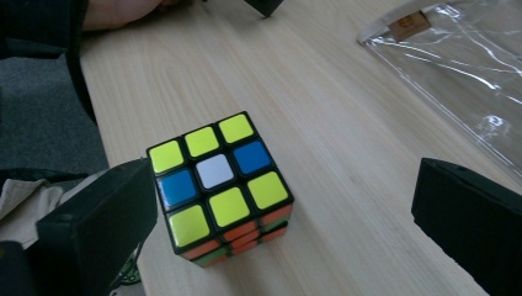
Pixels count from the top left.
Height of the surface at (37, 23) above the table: 3.6 cm
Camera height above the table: 17.1 cm
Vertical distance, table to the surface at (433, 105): 0.0 cm
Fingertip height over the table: 7.1 cm
